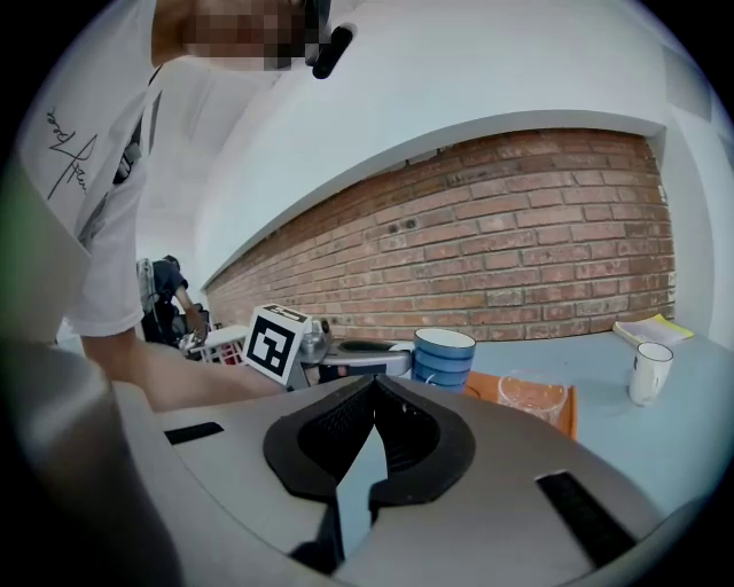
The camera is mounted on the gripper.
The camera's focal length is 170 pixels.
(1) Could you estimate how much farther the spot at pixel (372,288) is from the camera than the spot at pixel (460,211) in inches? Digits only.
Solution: 8.4
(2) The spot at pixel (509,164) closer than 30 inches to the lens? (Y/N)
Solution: Y
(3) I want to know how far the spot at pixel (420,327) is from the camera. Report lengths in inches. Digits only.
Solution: 24.8
